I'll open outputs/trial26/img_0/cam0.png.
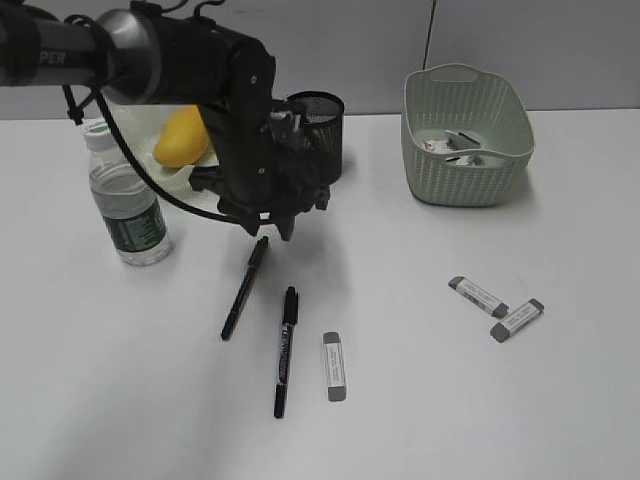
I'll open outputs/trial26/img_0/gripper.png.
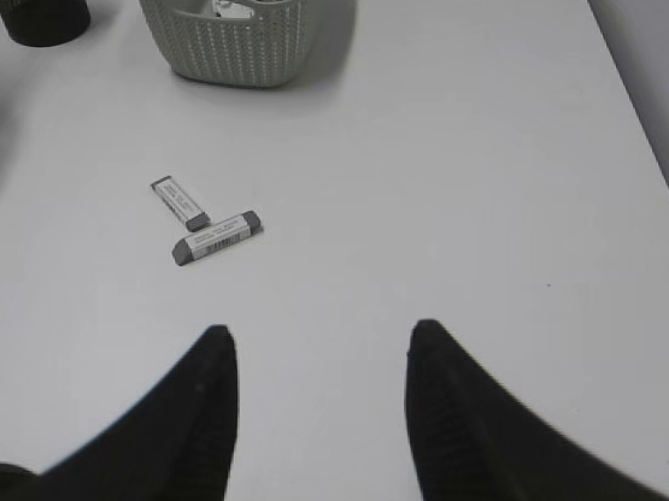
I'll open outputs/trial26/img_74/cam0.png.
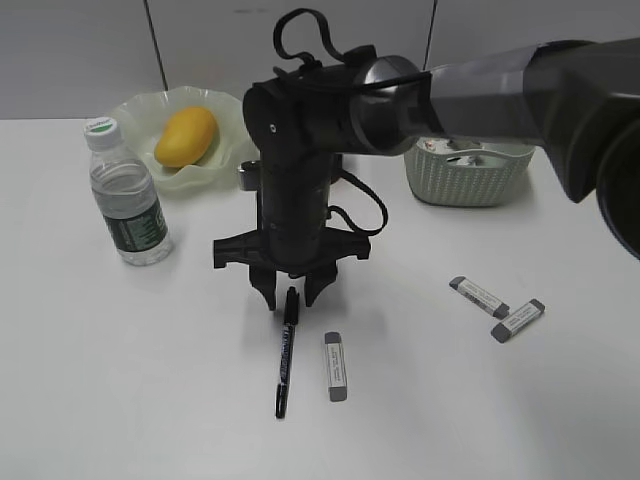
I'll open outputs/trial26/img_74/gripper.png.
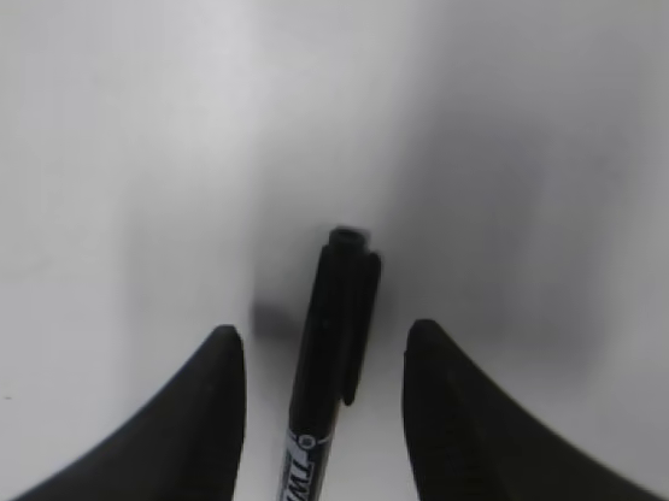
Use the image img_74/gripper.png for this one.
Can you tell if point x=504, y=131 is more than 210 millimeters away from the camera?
No

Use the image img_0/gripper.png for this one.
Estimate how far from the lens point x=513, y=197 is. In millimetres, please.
Its depth is about 457 millimeters.

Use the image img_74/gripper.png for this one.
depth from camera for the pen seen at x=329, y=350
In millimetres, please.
Somewhere near 128 millimeters.

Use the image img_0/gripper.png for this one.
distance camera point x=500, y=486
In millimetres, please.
68 millimeters.

